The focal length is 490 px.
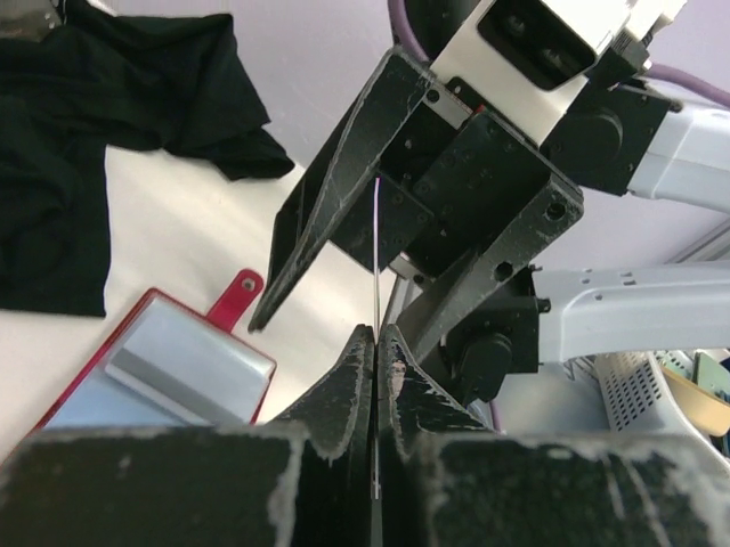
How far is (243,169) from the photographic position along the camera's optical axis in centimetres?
48.8

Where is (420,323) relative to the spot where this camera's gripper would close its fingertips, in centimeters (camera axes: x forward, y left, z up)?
(6.0, -2.0, -0.2)

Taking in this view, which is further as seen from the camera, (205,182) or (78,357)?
(205,182)

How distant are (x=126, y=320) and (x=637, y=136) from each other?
1.042ft

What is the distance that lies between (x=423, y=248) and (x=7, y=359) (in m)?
0.223

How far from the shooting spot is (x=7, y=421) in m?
0.244

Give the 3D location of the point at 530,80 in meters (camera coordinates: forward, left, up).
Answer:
(0.197, -0.068, 0.079)

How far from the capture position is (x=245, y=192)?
1.593ft

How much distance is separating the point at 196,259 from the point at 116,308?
0.268 feet

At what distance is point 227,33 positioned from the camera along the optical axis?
41.7cm

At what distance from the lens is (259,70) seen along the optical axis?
62.9 cm

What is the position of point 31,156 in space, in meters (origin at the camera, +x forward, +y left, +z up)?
(0.306, 0.203, 0.071)

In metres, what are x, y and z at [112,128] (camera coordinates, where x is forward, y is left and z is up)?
(0.400, 0.202, 0.116)

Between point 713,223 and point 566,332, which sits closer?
point 566,332

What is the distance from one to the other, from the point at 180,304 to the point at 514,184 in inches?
9.48

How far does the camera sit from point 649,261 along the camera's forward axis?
65.7 centimetres

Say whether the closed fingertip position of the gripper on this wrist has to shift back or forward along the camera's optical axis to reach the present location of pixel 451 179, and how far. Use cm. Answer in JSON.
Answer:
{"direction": "forward", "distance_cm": 6.7}

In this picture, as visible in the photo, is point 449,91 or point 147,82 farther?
point 147,82

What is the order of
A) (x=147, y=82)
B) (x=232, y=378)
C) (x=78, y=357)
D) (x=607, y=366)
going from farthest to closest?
(x=607, y=366) → (x=147, y=82) → (x=232, y=378) → (x=78, y=357)

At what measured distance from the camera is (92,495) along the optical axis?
0.031 metres

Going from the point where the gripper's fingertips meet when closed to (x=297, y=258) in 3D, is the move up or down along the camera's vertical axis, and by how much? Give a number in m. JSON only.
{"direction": "up", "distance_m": 0.025}

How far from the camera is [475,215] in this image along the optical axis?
22.4 cm

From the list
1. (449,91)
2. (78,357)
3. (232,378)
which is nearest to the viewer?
(449,91)

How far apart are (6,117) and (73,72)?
7.9cm

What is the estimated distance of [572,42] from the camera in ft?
0.564

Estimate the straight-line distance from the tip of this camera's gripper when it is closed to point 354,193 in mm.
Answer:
70

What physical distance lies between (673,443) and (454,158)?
0.620ft
